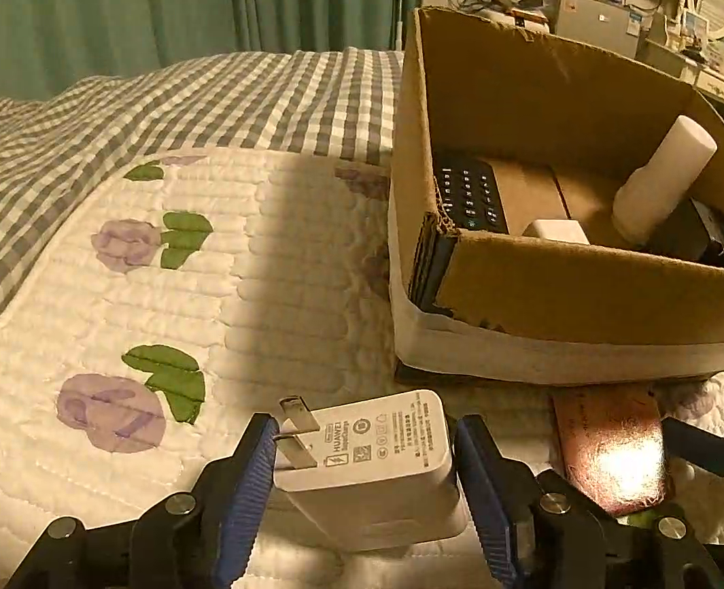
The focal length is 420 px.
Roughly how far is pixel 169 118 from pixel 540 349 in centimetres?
32.3

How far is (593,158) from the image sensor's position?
10.99 inches

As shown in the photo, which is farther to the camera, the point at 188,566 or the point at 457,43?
the point at 457,43

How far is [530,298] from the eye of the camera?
121 mm

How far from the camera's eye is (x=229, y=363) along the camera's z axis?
0.185m

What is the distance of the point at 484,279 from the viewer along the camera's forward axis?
0.381 feet

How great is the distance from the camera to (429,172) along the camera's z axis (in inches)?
4.41

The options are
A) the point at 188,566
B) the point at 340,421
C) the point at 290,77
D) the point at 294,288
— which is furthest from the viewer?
the point at 290,77

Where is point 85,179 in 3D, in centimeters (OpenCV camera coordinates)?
(-18.7, -8.0, 23.2)

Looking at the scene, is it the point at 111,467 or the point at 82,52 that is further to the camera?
the point at 82,52

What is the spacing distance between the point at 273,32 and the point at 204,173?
80.18 inches

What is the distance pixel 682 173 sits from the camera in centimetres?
19.7

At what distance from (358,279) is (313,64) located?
31.0cm

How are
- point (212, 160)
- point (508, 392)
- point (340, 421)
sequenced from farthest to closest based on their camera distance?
point (212, 160) > point (508, 392) > point (340, 421)

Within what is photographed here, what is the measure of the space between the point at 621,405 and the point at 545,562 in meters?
0.161

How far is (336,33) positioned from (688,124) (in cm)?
205.5

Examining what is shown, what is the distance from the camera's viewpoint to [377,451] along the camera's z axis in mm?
105

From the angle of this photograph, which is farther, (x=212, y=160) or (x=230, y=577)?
(x=212, y=160)

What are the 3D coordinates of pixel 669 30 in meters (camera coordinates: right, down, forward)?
(1.430, -1.268, 1.265)

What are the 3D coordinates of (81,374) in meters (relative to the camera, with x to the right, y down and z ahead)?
(-0.129, 0.035, 0.158)

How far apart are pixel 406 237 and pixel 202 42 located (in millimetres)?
1847

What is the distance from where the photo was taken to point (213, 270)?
0.705ft

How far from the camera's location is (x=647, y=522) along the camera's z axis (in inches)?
5.83
